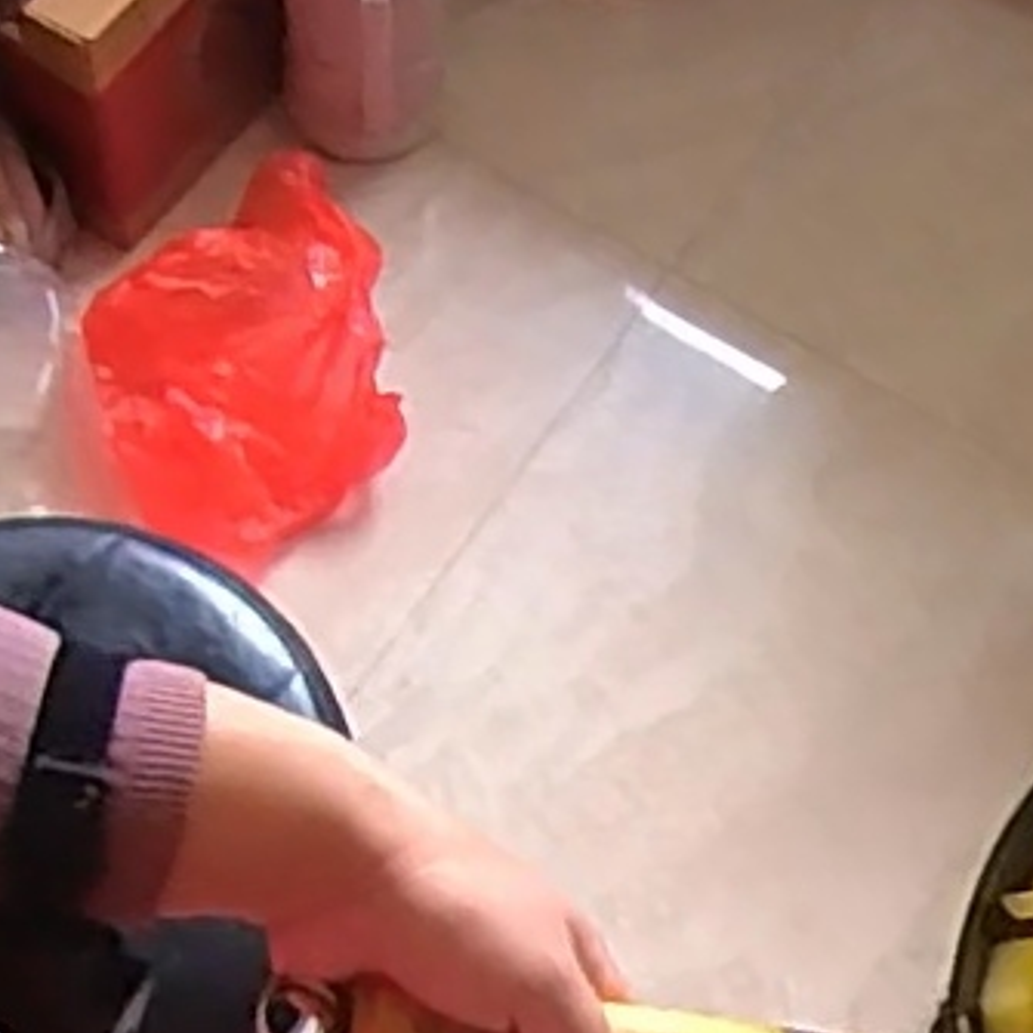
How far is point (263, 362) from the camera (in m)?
1.486
